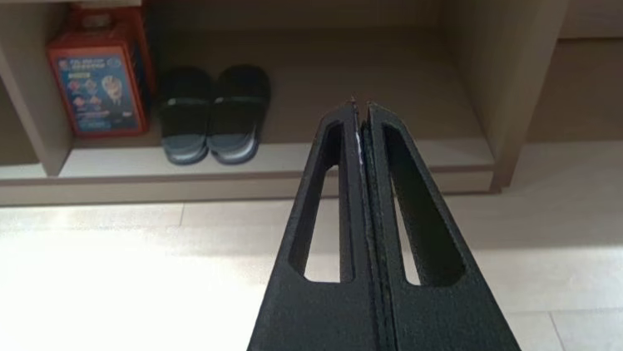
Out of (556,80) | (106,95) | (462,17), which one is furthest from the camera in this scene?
(556,80)

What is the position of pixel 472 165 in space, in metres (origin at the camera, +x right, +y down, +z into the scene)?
(0.288, -0.019, 0.969)

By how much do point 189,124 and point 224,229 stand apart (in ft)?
0.683

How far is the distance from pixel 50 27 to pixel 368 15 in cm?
71.2

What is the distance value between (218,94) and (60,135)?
297 mm

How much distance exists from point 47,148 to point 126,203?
0.549 feet

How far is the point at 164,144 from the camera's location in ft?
3.202

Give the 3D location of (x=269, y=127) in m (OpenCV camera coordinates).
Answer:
(-0.082, -0.095, 1.048)

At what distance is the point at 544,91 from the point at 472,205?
414 mm

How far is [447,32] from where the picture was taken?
123.2 cm

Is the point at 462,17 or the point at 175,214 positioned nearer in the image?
the point at 175,214

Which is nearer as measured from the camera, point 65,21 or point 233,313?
point 233,313

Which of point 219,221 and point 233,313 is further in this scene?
point 219,221

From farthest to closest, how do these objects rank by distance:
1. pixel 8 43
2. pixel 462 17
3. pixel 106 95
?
pixel 462 17 > pixel 106 95 > pixel 8 43

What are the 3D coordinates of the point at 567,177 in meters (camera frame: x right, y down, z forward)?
(0.496, 0.002, 1.045)

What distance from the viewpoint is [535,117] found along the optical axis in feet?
3.819

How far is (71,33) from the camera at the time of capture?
93.2cm

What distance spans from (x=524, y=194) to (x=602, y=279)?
0.203 m

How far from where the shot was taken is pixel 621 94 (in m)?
1.215

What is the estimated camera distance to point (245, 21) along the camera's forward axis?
1.292 meters

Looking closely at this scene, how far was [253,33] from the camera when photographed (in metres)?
1.293

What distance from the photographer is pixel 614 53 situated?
1329mm

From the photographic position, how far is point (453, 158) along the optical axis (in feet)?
3.219
